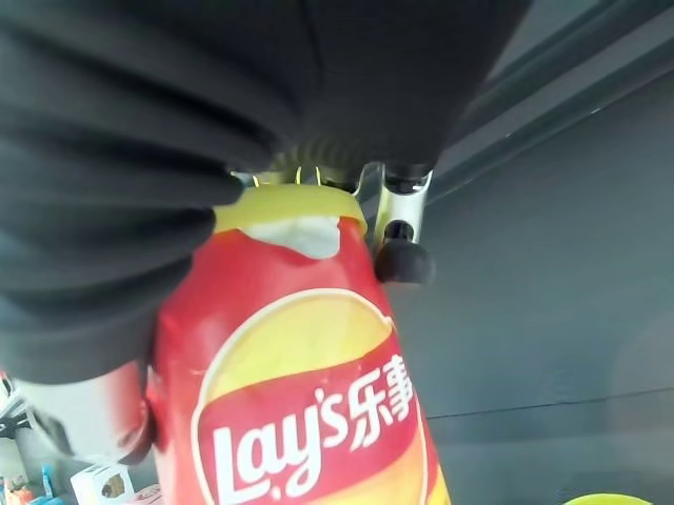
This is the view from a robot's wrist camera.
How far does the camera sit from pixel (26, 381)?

0.060 m

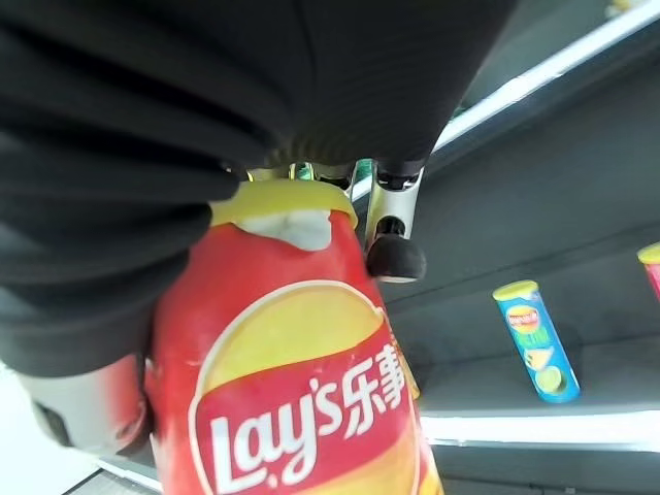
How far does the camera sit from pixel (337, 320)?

0.084 m

